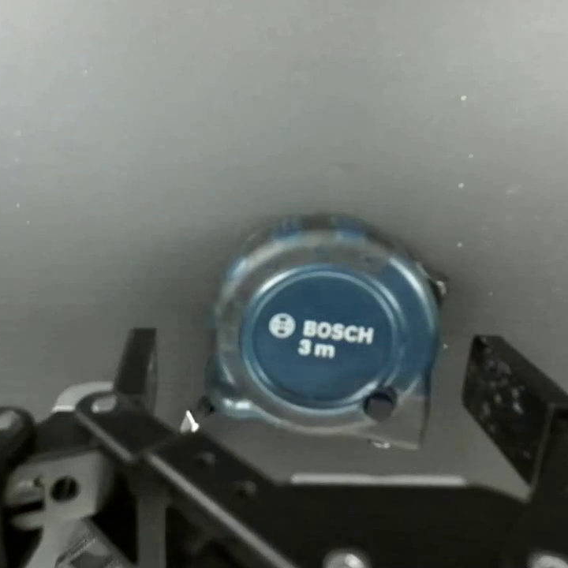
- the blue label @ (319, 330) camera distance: 15 centimetres
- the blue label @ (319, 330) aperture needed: 4 centimetres
